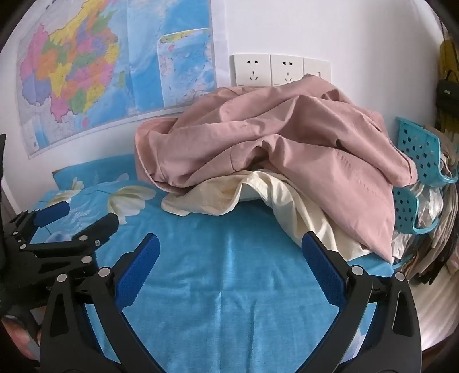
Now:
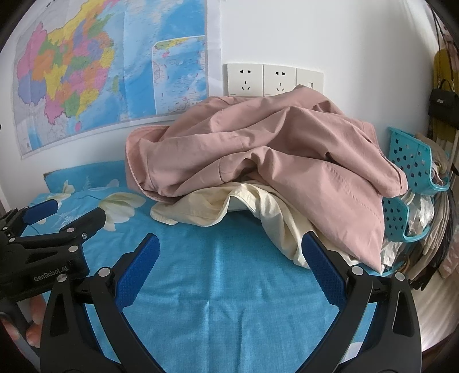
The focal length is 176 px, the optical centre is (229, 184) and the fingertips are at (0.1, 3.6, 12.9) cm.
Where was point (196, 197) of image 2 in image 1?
[208, 186]
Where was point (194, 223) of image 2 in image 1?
[206, 212]
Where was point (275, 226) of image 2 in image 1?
[287, 215]
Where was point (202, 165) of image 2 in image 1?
[213, 154]
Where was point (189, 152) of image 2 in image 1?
[199, 142]
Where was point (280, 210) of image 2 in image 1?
[292, 198]
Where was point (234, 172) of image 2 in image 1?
[245, 161]
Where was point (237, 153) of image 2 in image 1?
[248, 142]
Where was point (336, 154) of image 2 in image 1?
[347, 141]
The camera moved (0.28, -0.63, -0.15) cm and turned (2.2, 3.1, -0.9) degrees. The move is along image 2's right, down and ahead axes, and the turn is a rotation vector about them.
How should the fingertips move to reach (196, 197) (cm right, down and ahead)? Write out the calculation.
In image 1: (208, 186)
Lens distortion: small
Without the rotation = (208, 186) rotated by (-2.2, -3.1, 0.9) degrees = (198, 192)
Parallax in y = 192 − 197 = -5 px, too small to triangulate
Depth ≈ 25.4 cm
Right of the camera = (x − centre x) × depth ÷ focal length = (196 − 229) × 25.4 ÷ 176 = -4.8 cm
Down from the camera = (y − centre y) × depth ÷ focal length = (197 − 184) × 25.4 ÷ 176 = 1.9 cm
From the fingertips = (right, down, depth) − fingertips = (-4.8, 1.9, 25.4) − (0.1, 3.6, 12.9) = (-4.9, -1.7, 12.5) cm
Is that point where the fingertips would close? no
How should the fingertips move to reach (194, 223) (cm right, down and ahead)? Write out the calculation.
In image 1: (206, 212)
Lens distortion: small
Without the rotation = (206, 212) rotated by (-2.2, -3.1, 0.9) degrees = (196, 219)
Parallax in y = 219 − 223 = -4 px, too small to triangulate
Depth ≈ 24.3 cm
Right of the camera ≈ -5.0 cm
Down from the camera ≈ 5.6 cm
From the fingertips = (right, down, depth) − fingertips = (-5.0, 5.6, 24.3) − (0.1, 3.6, 12.9) = (-5.1, 2.0, 11.4) cm
Is that point where the fingertips would close? no
